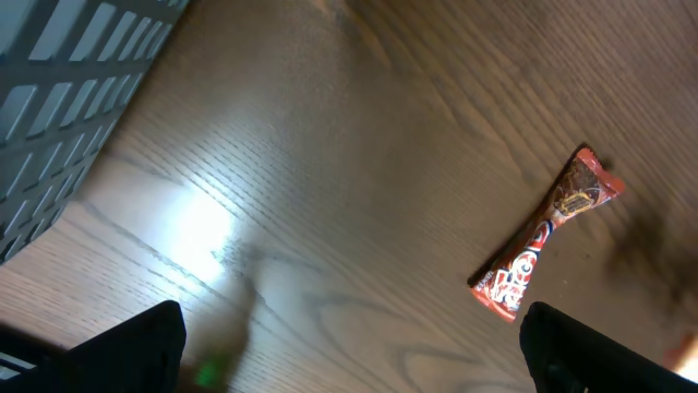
### Across and up/down, how far is the grey slatted bin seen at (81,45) from where the TCP is pointing, in cm? No need to be exact. Positive means left and down.
(11, -6)

### remaining gripper advance to the grey slatted bin, in cm? No need to be exact.
9

